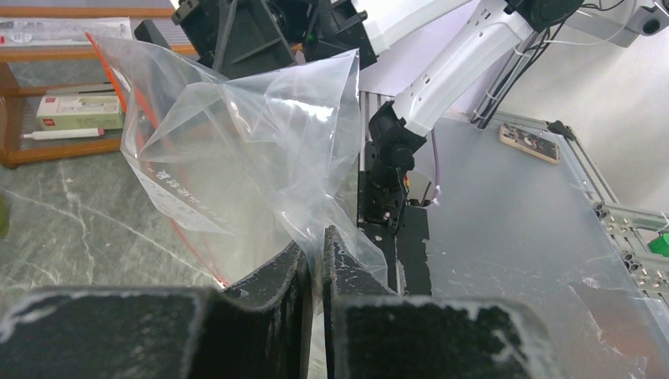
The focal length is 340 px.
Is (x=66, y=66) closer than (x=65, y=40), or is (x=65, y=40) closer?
(x=65, y=40)

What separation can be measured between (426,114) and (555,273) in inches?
14.09

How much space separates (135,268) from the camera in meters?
0.45

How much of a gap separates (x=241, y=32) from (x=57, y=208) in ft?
1.37

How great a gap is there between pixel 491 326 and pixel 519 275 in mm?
611

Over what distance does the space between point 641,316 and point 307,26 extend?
68.1 cm

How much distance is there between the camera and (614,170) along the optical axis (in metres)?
1.08

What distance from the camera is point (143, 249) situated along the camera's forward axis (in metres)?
0.47

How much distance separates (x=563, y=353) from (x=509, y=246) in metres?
0.18

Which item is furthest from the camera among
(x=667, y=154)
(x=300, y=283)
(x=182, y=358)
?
(x=667, y=154)

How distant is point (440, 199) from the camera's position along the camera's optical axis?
0.63m

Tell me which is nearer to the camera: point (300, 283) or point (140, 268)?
point (300, 283)

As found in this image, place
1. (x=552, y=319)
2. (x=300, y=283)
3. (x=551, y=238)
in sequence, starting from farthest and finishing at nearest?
1. (x=551, y=238)
2. (x=552, y=319)
3. (x=300, y=283)

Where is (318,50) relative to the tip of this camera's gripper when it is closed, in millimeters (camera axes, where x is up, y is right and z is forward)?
(168, -10, 215)

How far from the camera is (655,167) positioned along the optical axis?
107.0 cm

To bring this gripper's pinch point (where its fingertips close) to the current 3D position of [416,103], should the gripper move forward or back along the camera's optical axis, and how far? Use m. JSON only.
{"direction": "forward", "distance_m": 0.340}

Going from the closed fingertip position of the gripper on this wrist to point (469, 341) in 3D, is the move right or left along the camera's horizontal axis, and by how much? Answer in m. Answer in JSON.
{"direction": "right", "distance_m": 0.019}

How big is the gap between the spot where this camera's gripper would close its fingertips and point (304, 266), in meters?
0.05

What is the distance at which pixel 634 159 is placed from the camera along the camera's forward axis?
1.05m

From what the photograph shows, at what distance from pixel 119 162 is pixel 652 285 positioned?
3.091 feet

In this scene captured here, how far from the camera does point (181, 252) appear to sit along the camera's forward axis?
1.551ft

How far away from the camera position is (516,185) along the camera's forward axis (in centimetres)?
70.5

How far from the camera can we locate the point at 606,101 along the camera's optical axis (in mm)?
932

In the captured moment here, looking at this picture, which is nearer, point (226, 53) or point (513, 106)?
point (226, 53)

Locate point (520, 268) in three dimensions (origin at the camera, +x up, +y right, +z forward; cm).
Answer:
(-12.8, 31.2, 56.6)

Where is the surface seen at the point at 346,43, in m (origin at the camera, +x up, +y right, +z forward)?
(0.163, 0.014, 0.372)

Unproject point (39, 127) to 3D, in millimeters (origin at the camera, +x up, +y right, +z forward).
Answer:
(103, -474, 543)
